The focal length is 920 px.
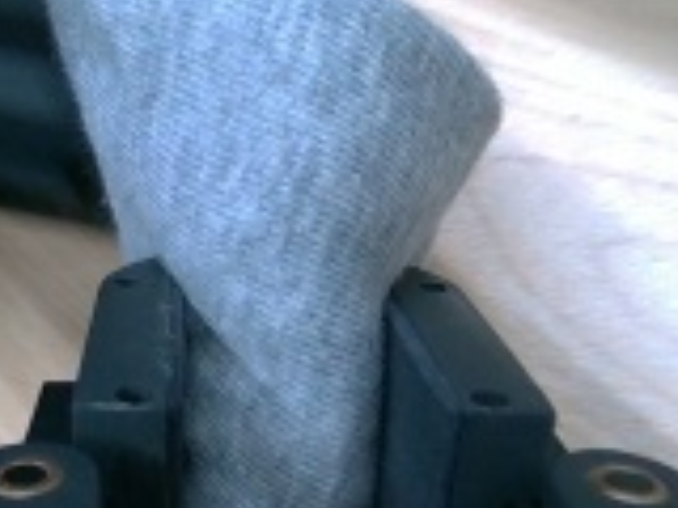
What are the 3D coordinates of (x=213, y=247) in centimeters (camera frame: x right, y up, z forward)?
(-1.2, 0.1, 8.6)

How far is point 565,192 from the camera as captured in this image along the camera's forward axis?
0.434ft

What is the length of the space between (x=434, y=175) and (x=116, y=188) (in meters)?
0.032

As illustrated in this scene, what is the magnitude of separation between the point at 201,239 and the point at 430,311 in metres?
0.023

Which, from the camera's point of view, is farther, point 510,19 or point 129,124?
point 510,19

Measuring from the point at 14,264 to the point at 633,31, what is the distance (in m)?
0.103

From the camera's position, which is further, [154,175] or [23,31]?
[23,31]

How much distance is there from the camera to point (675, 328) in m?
0.120

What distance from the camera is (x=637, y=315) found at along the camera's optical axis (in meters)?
0.122

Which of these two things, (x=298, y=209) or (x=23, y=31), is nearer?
(x=298, y=209)

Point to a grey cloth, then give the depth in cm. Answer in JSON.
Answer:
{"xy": [277, 222], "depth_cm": 8.5}

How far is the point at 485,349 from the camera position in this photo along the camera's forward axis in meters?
0.083

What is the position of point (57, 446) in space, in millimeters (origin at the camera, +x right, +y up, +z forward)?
(-22, -15, 68)

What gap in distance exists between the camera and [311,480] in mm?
86

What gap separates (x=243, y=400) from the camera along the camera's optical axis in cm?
8.7

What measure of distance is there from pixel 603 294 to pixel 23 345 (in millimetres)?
88

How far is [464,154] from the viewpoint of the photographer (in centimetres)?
9.7

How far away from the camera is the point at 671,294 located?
12.2cm
